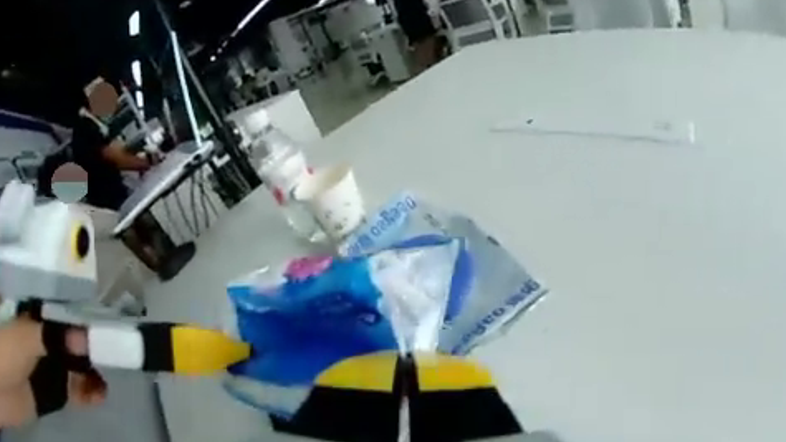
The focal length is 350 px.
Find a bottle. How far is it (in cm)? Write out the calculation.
Pixel: (277, 156)
Edge pixels: (267, 186), (305, 162)
Span in pixels = sqrt((305 - 267)**2 + (186 - 162)**2) = 45 px
Actual span ~ 5.4 cm
Distance from the camera = focal length * actual span / span in pixels = 350 * 5.4 / 45 = 42.0 cm
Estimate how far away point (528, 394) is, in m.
0.182
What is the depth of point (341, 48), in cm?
513.4
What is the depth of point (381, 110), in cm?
82.9
